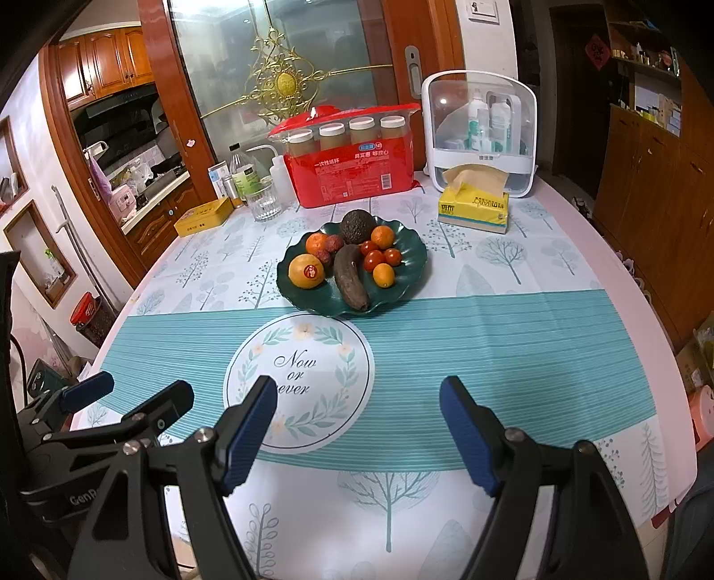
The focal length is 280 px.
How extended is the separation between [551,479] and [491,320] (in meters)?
0.295

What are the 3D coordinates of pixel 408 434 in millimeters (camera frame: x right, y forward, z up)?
(52, 256, -132)

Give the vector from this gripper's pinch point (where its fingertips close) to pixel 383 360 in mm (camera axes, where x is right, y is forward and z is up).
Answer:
(29, 194, -28)

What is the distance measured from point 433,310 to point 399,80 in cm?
63.7

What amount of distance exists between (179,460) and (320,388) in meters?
0.253

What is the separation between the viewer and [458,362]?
0.988ft

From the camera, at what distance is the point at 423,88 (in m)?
0.418

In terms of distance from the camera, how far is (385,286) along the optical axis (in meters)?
0.384

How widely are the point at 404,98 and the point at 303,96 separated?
27.9 cm

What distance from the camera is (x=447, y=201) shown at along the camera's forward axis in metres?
0.464

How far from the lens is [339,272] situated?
38.4 cm

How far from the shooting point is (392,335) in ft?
1.133

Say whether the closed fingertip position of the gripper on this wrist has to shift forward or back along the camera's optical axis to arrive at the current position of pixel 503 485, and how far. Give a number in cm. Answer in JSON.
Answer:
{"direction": "back", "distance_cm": 7.1}

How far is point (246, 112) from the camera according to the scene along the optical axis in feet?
2.035

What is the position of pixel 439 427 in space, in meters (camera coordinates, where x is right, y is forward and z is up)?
(0.084, 0.255, -0.125)

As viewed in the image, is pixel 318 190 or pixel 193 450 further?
pixel 318 190

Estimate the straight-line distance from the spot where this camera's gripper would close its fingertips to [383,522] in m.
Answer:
0.181

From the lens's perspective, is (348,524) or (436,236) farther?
(436,236)

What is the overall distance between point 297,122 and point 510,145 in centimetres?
47.1

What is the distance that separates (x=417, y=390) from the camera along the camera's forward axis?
289 millimetres

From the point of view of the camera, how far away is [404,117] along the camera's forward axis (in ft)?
1.596

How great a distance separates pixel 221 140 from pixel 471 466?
3.176ft

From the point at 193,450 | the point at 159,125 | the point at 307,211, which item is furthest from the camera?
the point at 159,125

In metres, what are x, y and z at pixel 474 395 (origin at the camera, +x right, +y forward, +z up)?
(0.128, 0.269, -0.098)

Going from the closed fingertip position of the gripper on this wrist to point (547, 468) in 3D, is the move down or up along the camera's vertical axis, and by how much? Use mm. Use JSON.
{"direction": "down", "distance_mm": 17}

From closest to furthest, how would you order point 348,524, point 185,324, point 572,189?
point 348,524, point 185,324, point 572,189

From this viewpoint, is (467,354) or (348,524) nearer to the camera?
(348,524)
